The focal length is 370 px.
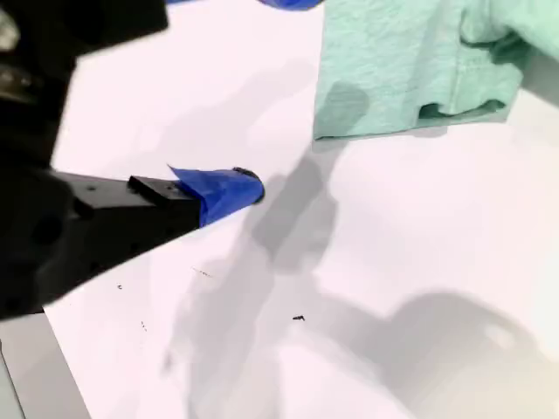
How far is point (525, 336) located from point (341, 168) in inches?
3.13

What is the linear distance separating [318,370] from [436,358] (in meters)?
0.04

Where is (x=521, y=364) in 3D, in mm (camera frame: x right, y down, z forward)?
(58, 47, 102)

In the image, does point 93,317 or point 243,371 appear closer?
point 243,371

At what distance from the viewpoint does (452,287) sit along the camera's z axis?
0.11 metres

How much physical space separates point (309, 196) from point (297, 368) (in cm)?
7.1

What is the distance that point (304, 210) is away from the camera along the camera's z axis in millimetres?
149

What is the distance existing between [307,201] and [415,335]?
0.06 metres

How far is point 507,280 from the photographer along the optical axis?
0.346 ft

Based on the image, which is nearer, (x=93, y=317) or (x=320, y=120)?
(x=320, y=120)

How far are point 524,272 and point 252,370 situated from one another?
0.11m

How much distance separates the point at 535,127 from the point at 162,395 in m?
0.19

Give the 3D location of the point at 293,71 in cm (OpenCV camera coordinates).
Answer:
(-0.3, -6.2, 16.1)

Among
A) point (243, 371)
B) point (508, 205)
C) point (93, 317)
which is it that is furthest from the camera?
point (93, 317)

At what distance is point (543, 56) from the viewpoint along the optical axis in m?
0.11

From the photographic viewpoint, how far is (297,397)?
0.459ft

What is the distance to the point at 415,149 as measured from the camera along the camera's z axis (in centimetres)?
12.6

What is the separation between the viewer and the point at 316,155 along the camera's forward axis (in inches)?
5.88

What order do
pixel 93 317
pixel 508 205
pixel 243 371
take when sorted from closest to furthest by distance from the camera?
1. pixel 508 205
2. pixel 243 371
3. pixel 93 317

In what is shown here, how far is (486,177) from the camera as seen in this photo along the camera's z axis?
112mm

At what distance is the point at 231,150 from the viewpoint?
0.18 meters

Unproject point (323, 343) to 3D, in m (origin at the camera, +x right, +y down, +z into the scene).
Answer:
(0.009, 0.056, 0.137)
